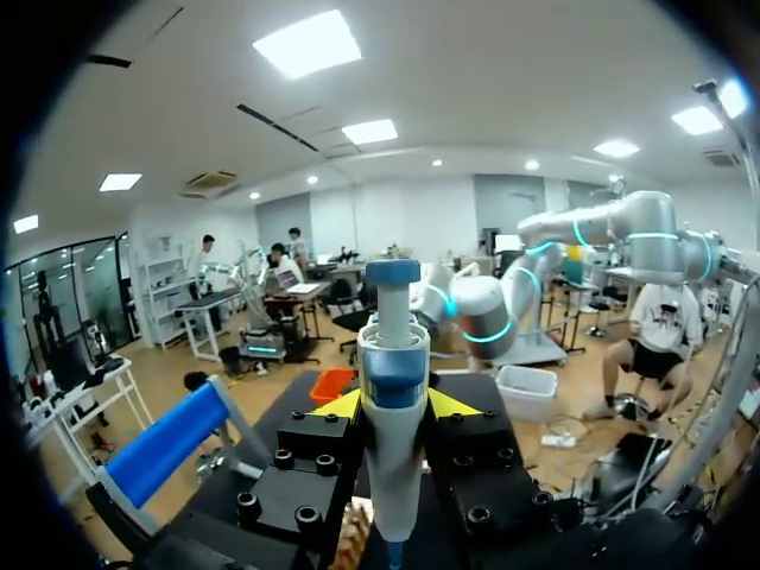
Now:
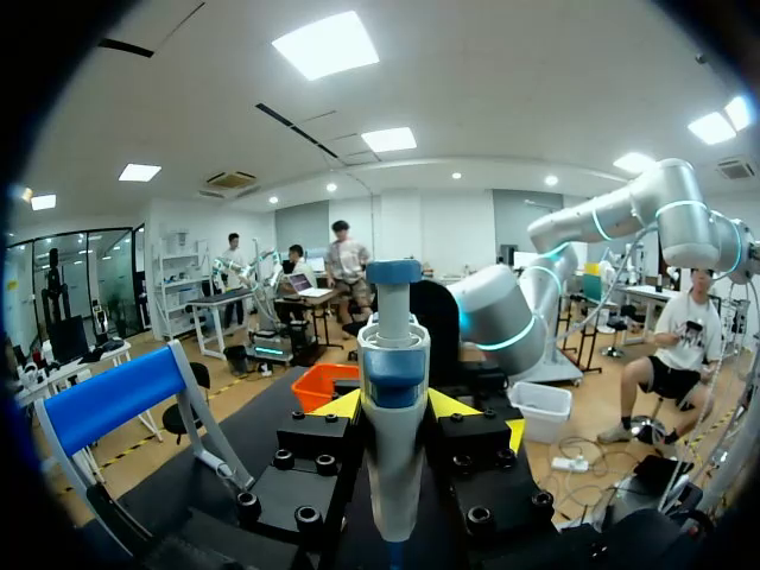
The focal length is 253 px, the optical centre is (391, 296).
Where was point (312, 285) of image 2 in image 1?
[300, 281]
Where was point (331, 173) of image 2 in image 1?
[312, 167]
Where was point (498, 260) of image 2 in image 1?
[480, 244]
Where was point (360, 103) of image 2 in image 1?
[341, 99]
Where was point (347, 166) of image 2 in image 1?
[328, 159]
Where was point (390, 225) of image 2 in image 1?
[372, 214]
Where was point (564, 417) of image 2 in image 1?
[550, 397]
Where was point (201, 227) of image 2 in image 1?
[184, 229]
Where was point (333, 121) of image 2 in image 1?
[313, 117]
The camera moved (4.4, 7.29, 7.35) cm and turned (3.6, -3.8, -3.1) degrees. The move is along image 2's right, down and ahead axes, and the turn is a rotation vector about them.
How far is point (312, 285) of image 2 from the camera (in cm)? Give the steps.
Match in image 1: (300, 281)
Lens distortion: small
Corrected for the turn = (300, 281) rotated by (-3.6, 3.8, 3.1) degrees = (319, 293)
Disparity in y = 293 − 285 = 8 px, too small to triangulate
Depth by eye ≈ 302.7 cm
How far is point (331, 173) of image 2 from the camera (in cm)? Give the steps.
Match in image 1: (312, 167)
Lens distortion: too large to triangulate
Depth by eye ≈ 367.7 cm
